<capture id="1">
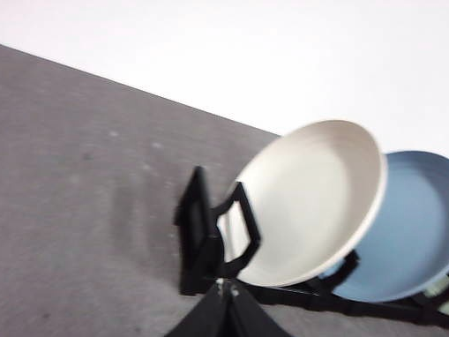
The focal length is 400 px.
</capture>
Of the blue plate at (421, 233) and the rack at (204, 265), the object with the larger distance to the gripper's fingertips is the blue plate.
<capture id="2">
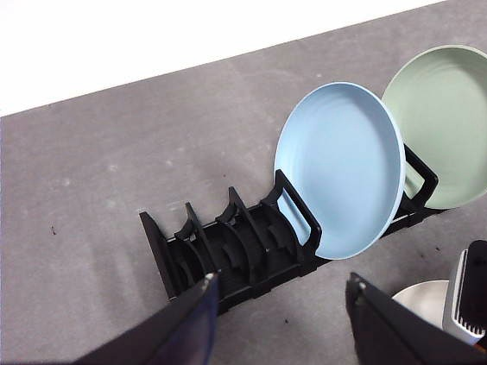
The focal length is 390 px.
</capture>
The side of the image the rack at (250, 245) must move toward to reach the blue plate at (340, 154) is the right.
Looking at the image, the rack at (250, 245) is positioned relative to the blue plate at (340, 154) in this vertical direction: down.
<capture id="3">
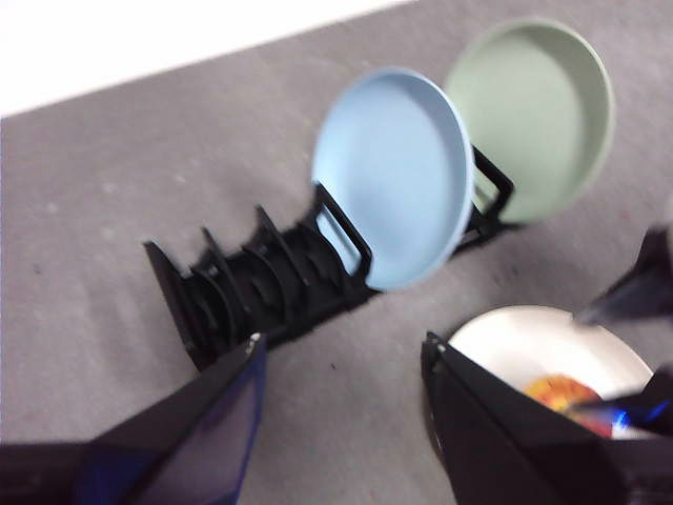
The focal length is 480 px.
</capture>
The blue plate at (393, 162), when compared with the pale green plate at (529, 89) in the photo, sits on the left.
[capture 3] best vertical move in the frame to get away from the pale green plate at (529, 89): down
